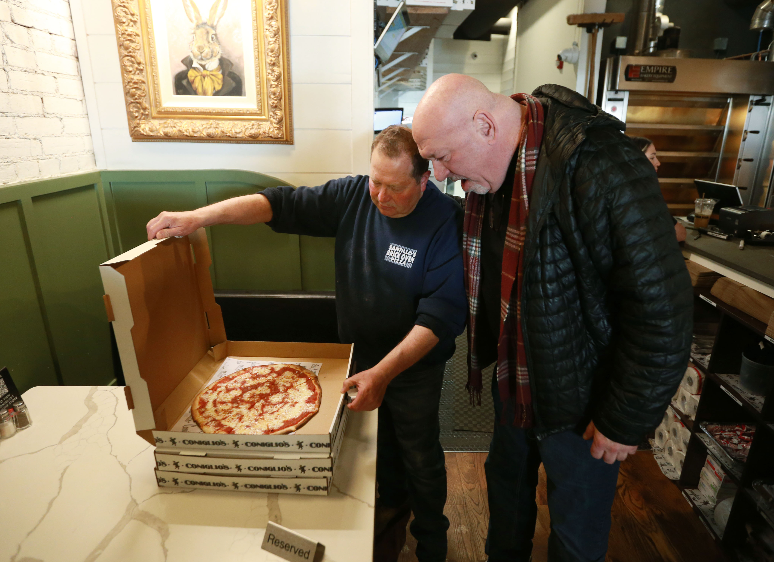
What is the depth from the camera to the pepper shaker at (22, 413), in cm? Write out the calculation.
Opposite edges: (16, 401), (25, 428)
Physical size parallel to the image plane ≈ 7.1 cm
Size in pixels = √((25 − 16)² + (428 − 401)²) = 28 px
Focal length ≈ 470 px
Depth = focal length × physical size ÷ size in pixels = 470 × 7.1 ÷ 28 = 119.2 cm
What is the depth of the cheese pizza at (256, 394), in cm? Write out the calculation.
Opposite edges: (194, 398), (321, 398)
Physical size parallel to the image plane ≈ 29.8 cm
Size in pixels = 321 − 194 = 127 px
Depth = focal length × physical size ÷ size in pixels = 470 × 29.8 ÷ 127 = 110.3 cm
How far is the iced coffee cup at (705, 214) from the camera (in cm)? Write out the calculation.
Opposite edges: (705, 198), (705, 228)
Physical size parallel to the image plane ≈ 17.8 cm
Size in pixels = 228 − 198 = 30 px
Depth = focal length × physical size ÷ size in pixels = 470 × 17.8 ÷ 30 = 278.9 cm
